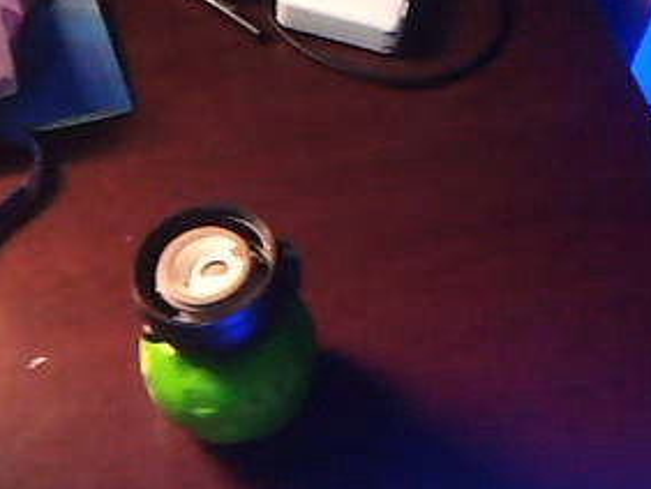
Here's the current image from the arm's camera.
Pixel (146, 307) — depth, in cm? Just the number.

43.1

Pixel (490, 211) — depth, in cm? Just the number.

59.9

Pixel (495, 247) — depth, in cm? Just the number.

58.6

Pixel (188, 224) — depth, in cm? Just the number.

45.6

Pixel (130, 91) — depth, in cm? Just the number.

63.3

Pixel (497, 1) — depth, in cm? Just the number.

68.7

